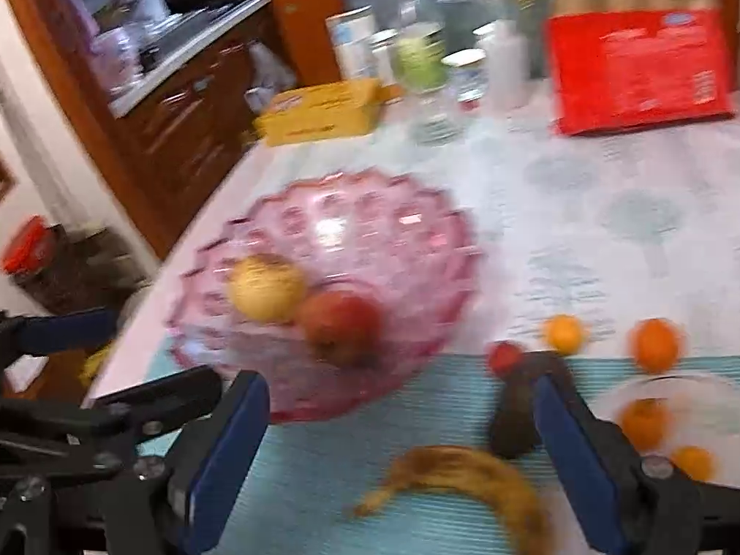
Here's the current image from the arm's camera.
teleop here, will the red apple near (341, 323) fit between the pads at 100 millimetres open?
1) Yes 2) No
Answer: 1
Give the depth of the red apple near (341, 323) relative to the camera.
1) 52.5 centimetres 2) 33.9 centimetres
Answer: 2
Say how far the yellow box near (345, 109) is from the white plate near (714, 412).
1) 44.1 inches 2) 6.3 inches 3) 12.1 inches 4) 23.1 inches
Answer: 4
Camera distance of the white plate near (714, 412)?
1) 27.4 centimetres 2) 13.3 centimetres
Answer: 1
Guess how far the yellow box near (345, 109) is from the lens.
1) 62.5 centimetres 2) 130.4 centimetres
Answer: 1
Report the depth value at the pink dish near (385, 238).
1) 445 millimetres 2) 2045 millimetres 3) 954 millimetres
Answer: 1
